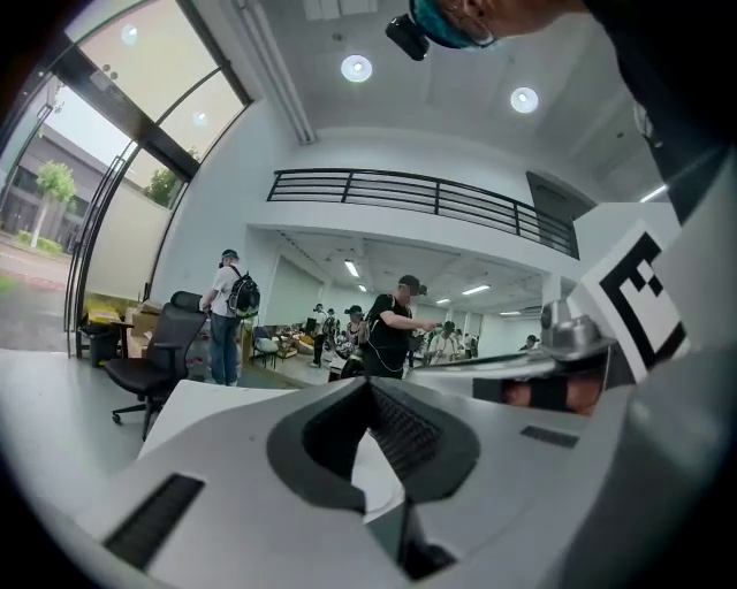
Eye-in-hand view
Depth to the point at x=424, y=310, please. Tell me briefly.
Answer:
Approximately 18.1 feet.
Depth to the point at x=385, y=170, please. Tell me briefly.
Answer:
Approximately 8.6 feet.
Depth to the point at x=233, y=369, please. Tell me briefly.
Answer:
Approximately 5.6 feet.
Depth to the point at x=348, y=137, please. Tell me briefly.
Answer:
Approximately 9.7 feet.
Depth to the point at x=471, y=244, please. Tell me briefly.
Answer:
Approximately 7.3 feet.
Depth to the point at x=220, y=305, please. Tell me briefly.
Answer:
Approximately 5.1 feet.
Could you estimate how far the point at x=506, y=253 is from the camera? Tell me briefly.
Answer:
It's 7.1 feet away.
